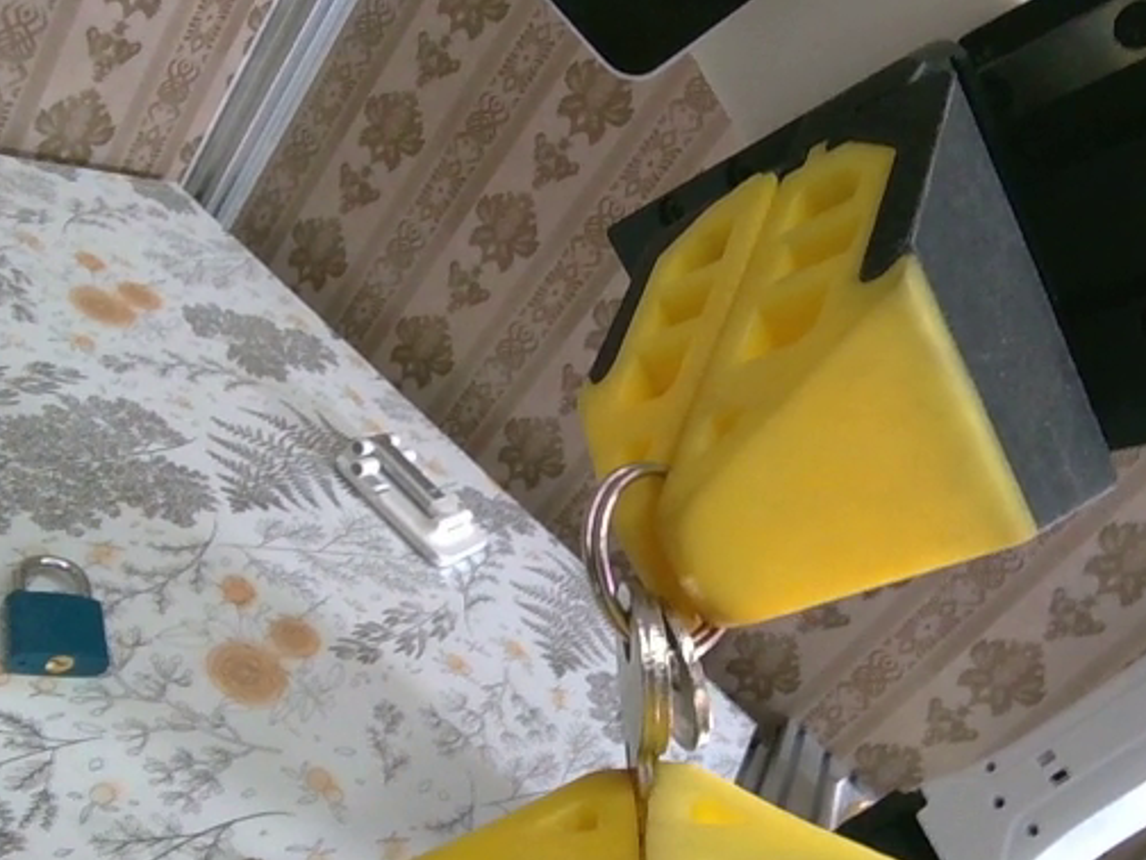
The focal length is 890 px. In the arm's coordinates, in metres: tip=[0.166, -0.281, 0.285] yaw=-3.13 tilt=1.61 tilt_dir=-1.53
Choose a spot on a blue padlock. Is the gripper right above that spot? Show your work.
Blue padlock: pixel (53, 624)
Going straight down, the gripper lands: below the picture
Gap right in the picture ≈ -0.124 m
Gap up in the picture ≈ 0.241 m
Picture right, in the arm's axes = (cos(yaw), sin(yaw)) = (cos(-3.13), sin(-3.13)) = (-1.000, -0.012)
Picture up, in the arm's axes = (-sin(yaw), cos(yaw)) = (0.012, -1.000)
Move = gap right × picture right + gap up × picture up = -0.124 × (-1.000, -0.012) + 0.241 × (0.012, -1.000) = (0.127, -0.240) m
New position = tip + move = (0.166, -0.281) + (0.127, -0.240) = (0.293, -0.521) m
Distance to move = √(0.127² + (-0.240)²) = 0.272 m
Lined up (within 0.02 m)? 0.272 ≥ 0.02, so no
